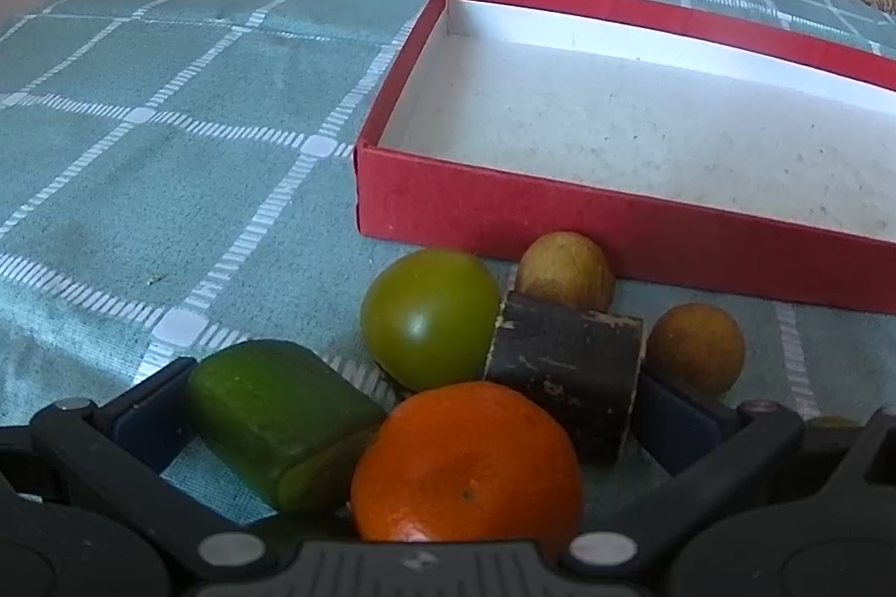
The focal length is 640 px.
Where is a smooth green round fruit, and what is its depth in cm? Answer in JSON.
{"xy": [432, 328], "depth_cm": 14.3}
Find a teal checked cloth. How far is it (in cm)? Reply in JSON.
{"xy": [96, 152], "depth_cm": 24.4}
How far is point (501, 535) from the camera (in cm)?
9.7
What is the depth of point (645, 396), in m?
0.12
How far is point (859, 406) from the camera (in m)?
0.15
